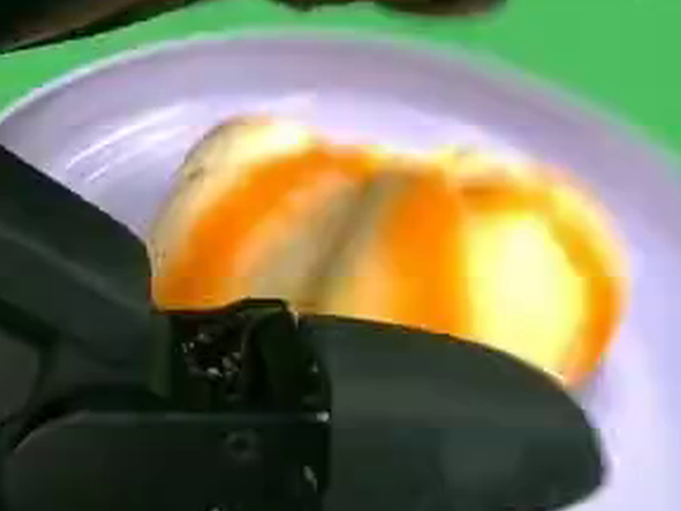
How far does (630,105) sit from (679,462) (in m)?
0.152

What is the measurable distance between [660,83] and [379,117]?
0.406 ft

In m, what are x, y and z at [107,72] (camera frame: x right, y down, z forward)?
(-0.062, -0.049, 0.245)

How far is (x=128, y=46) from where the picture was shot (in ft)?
0.967

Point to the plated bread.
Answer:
[391, 244]

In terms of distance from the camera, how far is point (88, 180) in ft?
0.758

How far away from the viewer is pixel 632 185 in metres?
0.251

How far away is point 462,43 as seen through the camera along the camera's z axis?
331 millimetres

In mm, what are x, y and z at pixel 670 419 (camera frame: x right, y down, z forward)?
(73, 36, 210)

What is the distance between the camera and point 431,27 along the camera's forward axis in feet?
1.097

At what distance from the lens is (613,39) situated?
35.0cm

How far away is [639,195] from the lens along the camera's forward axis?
0.249 meters

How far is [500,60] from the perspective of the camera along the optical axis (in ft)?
1.070
